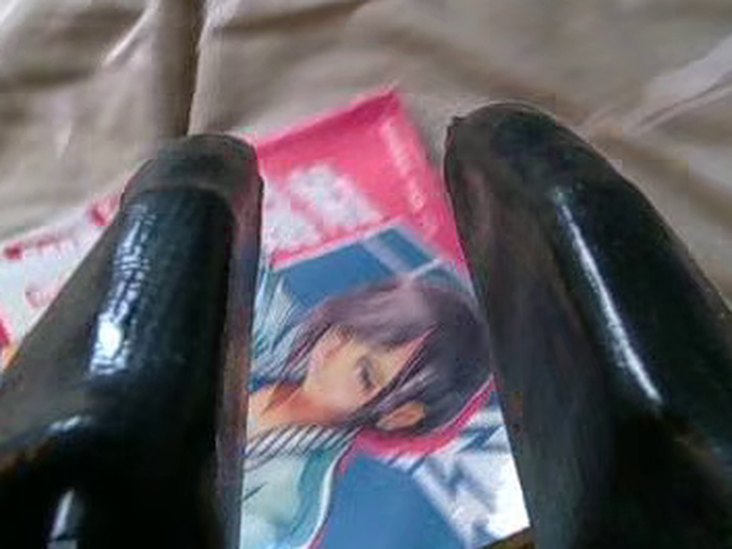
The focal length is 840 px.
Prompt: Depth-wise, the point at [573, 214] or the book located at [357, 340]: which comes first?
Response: the point at [573, 214]

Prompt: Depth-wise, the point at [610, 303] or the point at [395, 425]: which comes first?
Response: the point at [610, 303]

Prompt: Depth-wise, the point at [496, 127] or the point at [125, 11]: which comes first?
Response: the point at [496, 127]

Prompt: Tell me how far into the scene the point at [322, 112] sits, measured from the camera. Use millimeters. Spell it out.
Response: two hundred eighty-eight millimetres

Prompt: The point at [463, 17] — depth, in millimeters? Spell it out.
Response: two hundred ninety-three millimetres

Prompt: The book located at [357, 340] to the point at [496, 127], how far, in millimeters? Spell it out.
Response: one hundred forty-six millimetres

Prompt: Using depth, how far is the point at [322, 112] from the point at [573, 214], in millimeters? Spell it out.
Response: two hundred twenty-seven millimetres

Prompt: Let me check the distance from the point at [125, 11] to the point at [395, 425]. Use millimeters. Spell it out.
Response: two hundred twenty millimetres

